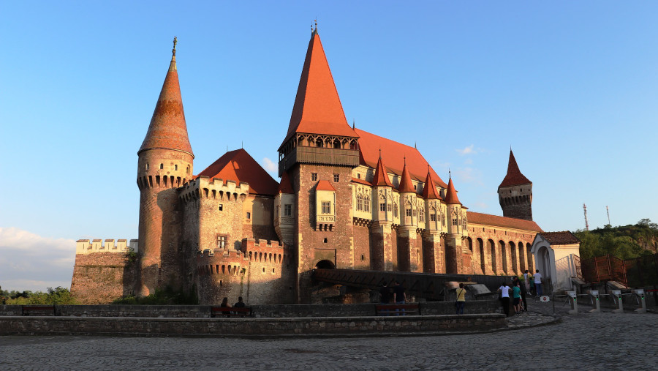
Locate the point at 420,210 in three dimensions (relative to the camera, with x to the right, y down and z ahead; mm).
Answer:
(8788, 2381, 51719)

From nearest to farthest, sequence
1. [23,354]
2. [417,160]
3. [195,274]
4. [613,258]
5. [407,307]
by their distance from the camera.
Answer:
1. [23,354]
2. [407,307]
3. [613,258]
4. [195,274]
5. [417,160]

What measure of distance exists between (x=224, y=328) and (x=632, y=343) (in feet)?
35.1

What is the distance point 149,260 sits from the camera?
40.3 m

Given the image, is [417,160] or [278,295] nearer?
[278,295]

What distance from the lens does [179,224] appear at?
138ft

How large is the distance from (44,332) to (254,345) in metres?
8.22

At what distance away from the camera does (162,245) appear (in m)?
41.1

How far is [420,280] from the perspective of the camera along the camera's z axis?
89.9ft

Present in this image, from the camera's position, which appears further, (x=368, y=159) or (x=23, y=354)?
(x=368, y=159)

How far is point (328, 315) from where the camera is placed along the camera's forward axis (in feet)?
61.6

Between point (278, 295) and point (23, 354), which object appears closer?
point (23, 354)

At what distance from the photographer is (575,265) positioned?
27.5 meters

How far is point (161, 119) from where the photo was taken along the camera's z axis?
43.5 m

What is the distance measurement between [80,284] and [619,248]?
5905 centimetres

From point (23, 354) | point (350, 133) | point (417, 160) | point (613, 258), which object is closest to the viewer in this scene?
point (23, 354)

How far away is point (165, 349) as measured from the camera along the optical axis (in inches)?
529

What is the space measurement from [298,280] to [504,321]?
1043 inches

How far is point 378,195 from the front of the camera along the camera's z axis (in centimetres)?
4769

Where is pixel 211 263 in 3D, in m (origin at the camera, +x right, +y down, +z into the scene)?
(-8.10, 5.35, 37.28)

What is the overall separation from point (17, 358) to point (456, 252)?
149 feet

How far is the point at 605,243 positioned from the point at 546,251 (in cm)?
4430

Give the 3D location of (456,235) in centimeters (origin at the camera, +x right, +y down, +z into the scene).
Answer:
(1272, 496, 5384)
